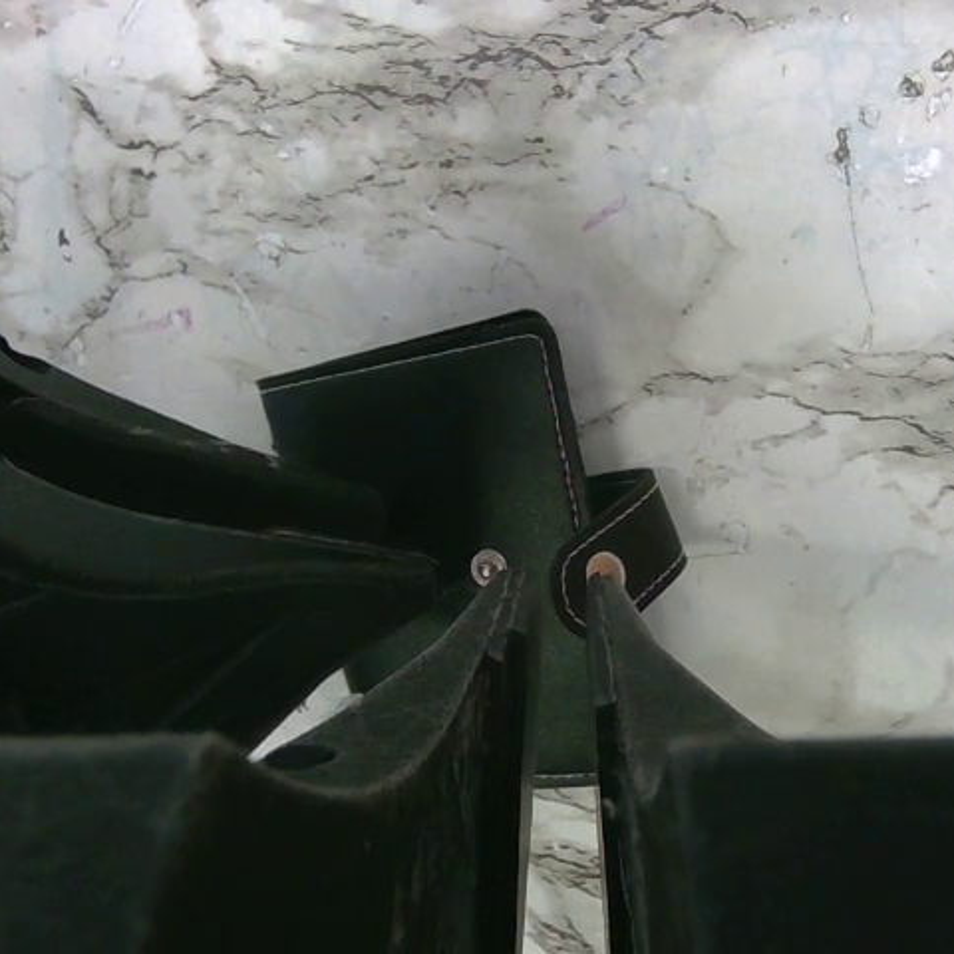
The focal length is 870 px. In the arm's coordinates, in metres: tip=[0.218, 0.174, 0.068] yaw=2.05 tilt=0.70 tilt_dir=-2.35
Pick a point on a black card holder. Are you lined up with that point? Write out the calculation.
Black card holder: at (430, 418)
Going straight down, the gripper lands at: (603, 543)
Offset right in the image ≈ -0.041 m
Offset up in the image ≈ 0.023 m
Image right, in the arm's axes = (cos(yaw), sin(yaw)) = (cos(2.05), sin(2.05)) = (-0.461, 0.887)
Image up, in the arm's axes = (-sin(yaw), cos(yaw)) = (-0.887, -0.461)
Move = offset right * image right + offset up * image up = -0.041 * (-0.461, 0.887) + 0.023 * (-0.887, -0.461) = (-0.001, -0.047) m
Target = tip + move = (0.218, 0.174) + (-0.001, -0.047) = (0.217, 0.127) m
Distance to move = sqrt((-0.001)^2 + (-0.047)^2) = 0.047 m
Lined up (within 0.02 m)? 0.047 >= 0.02, so no
